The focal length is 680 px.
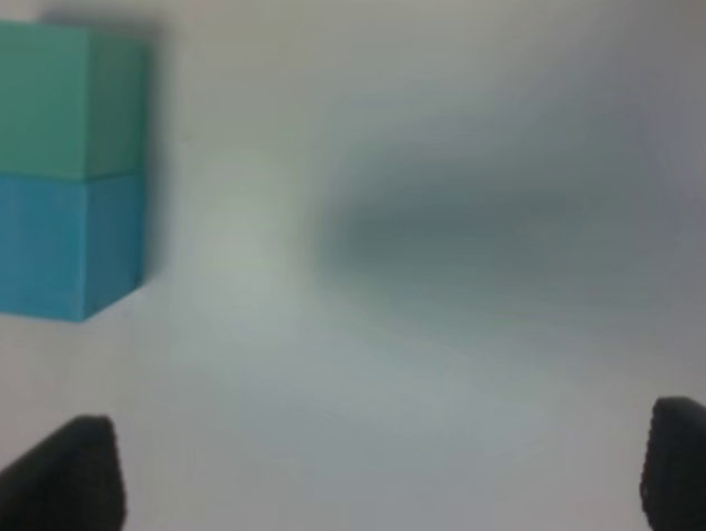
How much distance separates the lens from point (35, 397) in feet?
0.776

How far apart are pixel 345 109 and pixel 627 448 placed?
0.137 metres

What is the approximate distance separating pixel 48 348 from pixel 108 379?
0.022 m

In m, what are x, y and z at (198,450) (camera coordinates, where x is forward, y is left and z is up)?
(0.234, 0.052, -0.063)

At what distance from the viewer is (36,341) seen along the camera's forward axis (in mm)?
232

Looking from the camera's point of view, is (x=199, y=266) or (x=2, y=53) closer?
(x=2, y=53)

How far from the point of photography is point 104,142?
0.193 metres

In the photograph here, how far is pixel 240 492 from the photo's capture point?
9.25 inches

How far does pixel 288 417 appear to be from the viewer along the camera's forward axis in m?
0.228

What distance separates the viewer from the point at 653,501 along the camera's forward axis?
11.6cm

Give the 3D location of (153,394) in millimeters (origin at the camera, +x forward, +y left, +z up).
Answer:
(232, 67, -43)

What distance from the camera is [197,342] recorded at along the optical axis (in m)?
0.226

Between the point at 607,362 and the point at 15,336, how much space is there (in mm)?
193

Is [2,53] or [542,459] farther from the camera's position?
[542,459]

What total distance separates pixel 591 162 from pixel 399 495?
12.3 centimetres

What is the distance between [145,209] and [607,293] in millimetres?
146

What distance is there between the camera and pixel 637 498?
0.726 ft

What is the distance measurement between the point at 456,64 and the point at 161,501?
0.570 ft

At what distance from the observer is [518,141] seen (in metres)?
0.203

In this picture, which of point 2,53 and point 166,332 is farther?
point 166,332

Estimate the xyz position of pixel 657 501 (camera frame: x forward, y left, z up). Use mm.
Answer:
(114, -50, -39)
